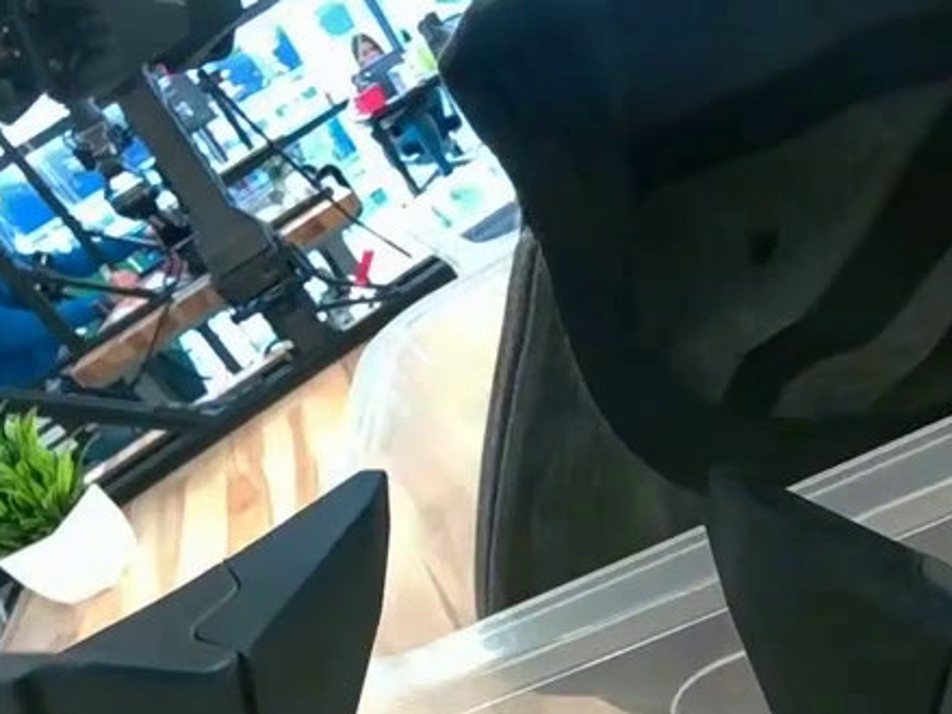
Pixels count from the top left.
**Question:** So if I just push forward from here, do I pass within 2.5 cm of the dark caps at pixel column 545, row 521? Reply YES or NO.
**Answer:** NO

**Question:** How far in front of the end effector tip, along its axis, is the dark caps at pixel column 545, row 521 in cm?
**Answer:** 6.8

